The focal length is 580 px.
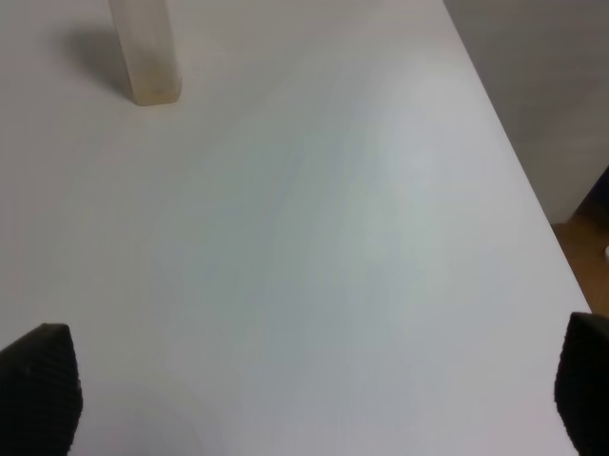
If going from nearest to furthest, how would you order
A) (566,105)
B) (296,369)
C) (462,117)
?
1. (296,369)
2. (462,117)
3. (566,105)

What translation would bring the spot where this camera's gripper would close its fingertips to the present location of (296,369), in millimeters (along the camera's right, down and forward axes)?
(-9, 54, 227)

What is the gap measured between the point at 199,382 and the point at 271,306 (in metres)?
0.067

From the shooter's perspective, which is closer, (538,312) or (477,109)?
(538,312)

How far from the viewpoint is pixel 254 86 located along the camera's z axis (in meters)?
0.522

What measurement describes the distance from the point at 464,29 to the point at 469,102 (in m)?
0.429

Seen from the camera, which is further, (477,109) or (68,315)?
(477,109)

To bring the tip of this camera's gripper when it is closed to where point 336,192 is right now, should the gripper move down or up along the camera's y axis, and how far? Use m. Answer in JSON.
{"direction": "up", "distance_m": 0.058}

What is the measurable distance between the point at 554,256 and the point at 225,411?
0.254 metres

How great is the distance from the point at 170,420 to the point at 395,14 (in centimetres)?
47.5

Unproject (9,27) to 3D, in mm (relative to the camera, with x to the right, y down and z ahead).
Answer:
(-278, -189, 546)

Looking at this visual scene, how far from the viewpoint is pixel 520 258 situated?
16.33 inches

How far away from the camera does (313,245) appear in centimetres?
41.0

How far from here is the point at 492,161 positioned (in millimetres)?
481

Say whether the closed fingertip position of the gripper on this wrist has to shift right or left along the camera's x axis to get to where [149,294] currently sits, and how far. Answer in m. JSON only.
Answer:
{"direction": "left", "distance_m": 0.103}

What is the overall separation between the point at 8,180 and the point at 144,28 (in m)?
0.151

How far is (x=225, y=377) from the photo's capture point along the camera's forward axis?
340mm

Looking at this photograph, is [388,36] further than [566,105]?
No

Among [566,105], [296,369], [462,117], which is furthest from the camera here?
[566,105]

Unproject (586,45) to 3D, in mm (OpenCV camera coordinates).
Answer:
(457, -301, 956)

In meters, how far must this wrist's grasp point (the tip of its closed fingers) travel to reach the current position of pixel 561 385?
0.051

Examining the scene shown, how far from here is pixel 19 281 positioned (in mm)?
373

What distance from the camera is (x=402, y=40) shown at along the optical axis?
1.929ft

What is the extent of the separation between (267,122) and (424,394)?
0.859 feet

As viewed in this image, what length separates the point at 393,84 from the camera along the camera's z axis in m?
0.540

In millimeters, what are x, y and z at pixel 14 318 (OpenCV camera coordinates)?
(-177, 55, 356)

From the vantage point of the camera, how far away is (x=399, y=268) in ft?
1.318
